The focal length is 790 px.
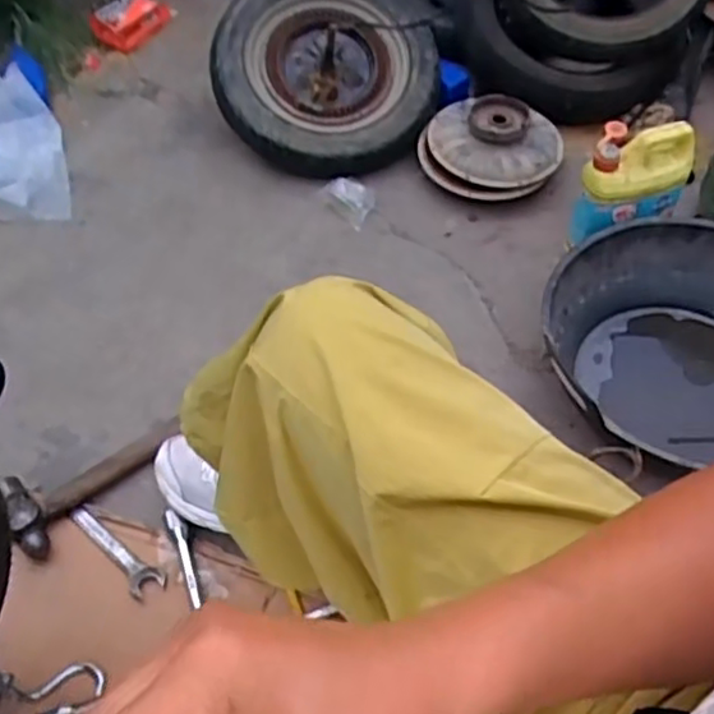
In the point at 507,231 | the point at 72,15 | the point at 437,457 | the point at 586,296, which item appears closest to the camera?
the point at 437,457

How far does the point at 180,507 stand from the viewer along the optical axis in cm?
89.3

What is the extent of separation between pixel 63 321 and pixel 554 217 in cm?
74.0

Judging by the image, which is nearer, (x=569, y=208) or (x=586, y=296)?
(x=586, y=296)

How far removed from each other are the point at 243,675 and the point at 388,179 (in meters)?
1.028

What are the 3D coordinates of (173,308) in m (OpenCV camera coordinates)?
(-0.262, -0.070, 1.128)

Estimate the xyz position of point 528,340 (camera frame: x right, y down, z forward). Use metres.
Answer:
(0.229, -0.022, 1.042)

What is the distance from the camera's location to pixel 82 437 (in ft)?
3.337

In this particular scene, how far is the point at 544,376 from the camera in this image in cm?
100.4

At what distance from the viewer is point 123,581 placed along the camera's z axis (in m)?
0.882

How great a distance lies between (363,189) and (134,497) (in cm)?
56.1

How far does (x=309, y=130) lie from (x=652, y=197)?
525 mm

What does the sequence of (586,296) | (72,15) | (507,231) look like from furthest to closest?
(72,15) > (507,231) > (586,296)

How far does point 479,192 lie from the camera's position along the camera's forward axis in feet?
3.853

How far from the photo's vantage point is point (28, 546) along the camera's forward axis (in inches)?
35.05

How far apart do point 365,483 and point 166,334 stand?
2.391 ft

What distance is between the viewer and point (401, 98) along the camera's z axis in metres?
1.243

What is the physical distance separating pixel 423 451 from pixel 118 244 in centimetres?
91.2

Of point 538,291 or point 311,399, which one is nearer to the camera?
point 311,399

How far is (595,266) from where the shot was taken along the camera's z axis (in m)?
0.994

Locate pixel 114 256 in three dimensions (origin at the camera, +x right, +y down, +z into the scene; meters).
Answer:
(-0.369, -0.154, 1.203)

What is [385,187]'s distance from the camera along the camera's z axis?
119.5cm

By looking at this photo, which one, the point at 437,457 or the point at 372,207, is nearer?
the point at 437,457
